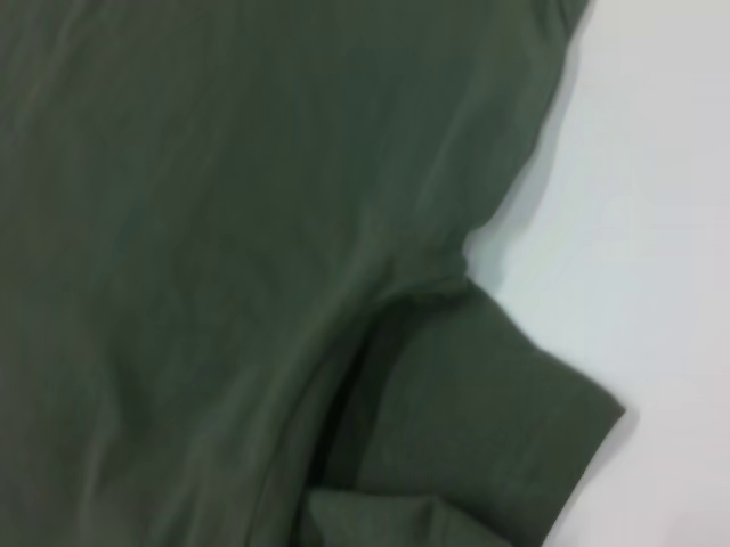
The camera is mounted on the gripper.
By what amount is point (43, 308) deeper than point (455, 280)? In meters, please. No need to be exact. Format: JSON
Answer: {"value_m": 0.04}
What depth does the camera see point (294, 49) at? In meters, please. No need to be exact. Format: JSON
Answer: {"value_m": 0.34}
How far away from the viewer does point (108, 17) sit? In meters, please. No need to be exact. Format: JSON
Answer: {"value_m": 0.37}
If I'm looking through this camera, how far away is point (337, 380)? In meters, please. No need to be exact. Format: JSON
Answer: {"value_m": 0.25}
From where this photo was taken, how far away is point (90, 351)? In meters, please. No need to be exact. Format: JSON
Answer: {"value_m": 0.29}
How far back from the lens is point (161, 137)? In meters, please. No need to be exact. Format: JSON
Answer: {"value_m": 0.33}
